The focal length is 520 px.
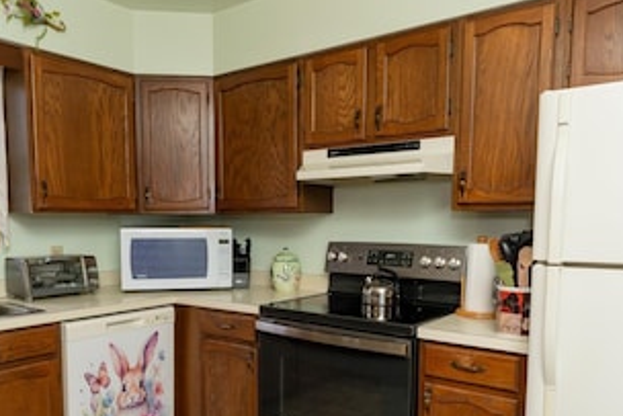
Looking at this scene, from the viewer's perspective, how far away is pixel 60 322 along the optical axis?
2197mm

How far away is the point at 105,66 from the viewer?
2.86 metres

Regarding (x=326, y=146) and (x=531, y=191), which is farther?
(x=326, y=146)

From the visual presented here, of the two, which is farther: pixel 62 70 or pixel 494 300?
pixel 62 70

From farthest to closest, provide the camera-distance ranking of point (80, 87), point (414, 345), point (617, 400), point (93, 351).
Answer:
point (80, 87) > point (93, 351) > point (414, 345) > point (617, 400)

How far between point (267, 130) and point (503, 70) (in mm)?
1191

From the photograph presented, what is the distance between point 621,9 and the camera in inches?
77.7

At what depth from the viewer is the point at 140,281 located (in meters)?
2.74

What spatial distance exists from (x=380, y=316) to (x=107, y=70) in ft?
6.44

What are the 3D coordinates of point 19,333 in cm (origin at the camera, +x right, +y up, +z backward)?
(-122, -52, -204)

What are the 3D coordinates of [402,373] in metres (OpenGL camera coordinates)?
(0.34, -0.63, -1.93)

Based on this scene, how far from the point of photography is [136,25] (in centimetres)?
306

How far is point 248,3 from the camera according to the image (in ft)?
9.73

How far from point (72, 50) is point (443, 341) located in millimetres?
2295

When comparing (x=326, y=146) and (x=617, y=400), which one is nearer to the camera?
(x=617, y=400)

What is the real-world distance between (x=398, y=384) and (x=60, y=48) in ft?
7.50

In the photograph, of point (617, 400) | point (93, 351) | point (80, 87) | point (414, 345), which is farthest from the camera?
point (80, 87)

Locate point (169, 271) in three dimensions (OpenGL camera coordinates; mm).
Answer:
(-793, -361, -2805)

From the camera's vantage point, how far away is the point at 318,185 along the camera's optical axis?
2829 mm

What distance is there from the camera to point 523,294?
6.08 ft

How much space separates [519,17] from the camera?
2.15m

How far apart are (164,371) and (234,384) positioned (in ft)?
1.31

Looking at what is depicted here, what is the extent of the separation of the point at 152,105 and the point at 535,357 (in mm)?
2383
